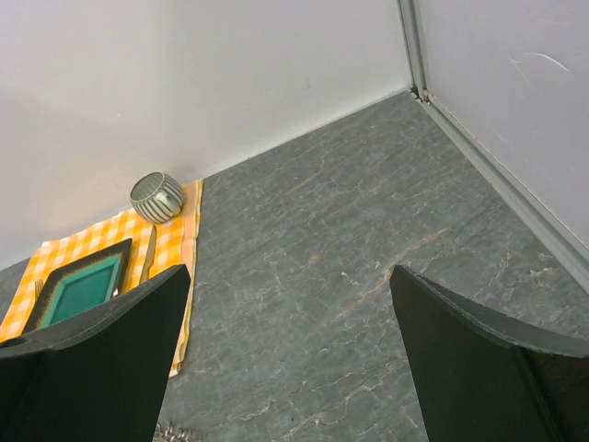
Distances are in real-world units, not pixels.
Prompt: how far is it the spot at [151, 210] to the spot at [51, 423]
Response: 682 millimeters

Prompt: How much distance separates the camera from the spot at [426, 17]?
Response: 605 millimeters

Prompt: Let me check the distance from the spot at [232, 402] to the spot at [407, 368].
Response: 211 millimeters

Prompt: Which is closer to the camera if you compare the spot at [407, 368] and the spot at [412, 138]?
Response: the spot at [407, 368]

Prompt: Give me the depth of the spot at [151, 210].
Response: 706 millimeters

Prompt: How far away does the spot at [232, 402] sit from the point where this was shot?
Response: 434 millimeters

